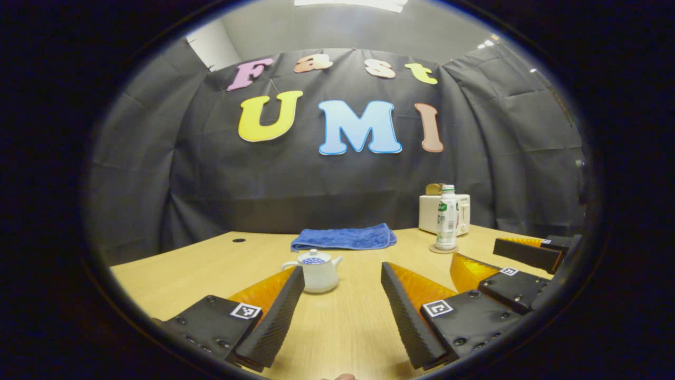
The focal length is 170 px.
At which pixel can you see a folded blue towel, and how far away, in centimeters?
(343, 237), 55.7 centimeters

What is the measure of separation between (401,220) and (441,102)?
0.865 metres

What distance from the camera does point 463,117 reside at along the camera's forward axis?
2.288 ft

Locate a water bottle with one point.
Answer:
(447, 218)

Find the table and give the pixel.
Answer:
(343, 328)

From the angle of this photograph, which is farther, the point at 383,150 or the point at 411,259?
the point at 383,150

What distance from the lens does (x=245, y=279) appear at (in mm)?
294

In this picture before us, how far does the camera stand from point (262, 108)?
0.729 metres

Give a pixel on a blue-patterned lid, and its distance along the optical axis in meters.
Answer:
(315, 258), 0.279 meters

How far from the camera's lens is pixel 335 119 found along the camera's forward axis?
0.727 metres

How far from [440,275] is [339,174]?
0.573 meters

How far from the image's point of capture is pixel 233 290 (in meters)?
0.236

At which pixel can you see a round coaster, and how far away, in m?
(443, 249), 0.405 m

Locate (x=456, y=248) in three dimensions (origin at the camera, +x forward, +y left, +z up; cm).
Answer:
(38.7, -35.0, -17.9)

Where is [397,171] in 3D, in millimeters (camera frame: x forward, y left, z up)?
(725, -270, 126)

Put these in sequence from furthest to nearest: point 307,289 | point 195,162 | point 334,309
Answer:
point 195,162 → point 307,289 → point 334,309

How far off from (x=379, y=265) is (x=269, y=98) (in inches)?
39.83

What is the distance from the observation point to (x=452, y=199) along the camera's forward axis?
41.5 cm

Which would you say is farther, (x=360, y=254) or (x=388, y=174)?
(x=388, y=174)

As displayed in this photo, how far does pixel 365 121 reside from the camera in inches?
28.62

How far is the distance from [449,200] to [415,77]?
38.69 inches

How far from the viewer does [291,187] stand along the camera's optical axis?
0.716 m
